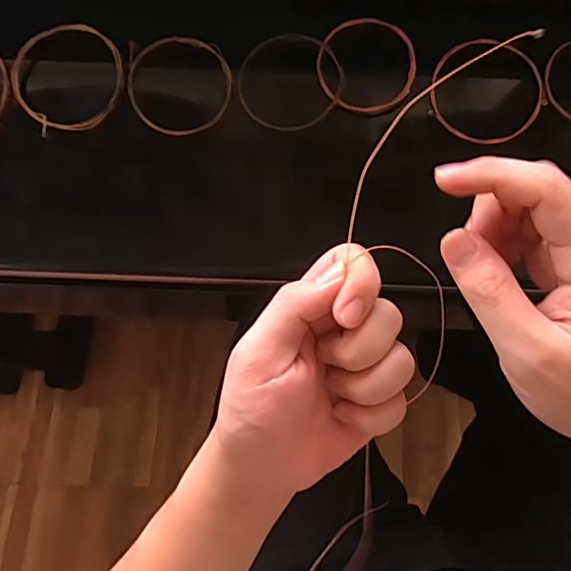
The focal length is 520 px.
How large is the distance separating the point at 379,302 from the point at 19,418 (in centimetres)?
108.4

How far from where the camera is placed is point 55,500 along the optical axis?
3.507 feet

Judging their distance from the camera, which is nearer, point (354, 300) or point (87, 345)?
point (354, 300)

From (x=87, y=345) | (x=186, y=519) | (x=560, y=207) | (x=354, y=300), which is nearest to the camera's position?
(x=560, y=207)

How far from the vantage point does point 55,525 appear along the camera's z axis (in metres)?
1.06

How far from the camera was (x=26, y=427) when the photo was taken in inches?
43.44

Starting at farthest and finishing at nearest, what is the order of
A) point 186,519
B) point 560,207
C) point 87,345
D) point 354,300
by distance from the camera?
point 87,345
point 186,519
point 354,300
point 560,207

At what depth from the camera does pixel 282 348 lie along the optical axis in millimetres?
222

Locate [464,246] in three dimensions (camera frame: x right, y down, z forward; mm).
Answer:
(72, -15, 202)

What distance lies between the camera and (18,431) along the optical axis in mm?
1100

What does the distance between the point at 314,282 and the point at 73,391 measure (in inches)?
39.22

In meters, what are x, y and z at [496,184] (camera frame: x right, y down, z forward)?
(0.080, -0.038, 0.190)

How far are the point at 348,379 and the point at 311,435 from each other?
0.03 m

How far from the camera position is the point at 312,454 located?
9.59 inches

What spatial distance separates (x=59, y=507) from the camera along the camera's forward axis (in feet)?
3.51

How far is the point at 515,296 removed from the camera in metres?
0.19

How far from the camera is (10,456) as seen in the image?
3.571ft

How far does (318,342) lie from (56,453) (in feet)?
3.33

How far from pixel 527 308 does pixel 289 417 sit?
10.8 cm

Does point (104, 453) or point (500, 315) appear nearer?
point (500, 315)

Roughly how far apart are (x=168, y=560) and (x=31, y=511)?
962 millimetres

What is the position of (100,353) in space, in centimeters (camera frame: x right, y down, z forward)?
(-37.1, 13.7, 109.0)

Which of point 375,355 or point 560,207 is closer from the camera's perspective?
point 560,207
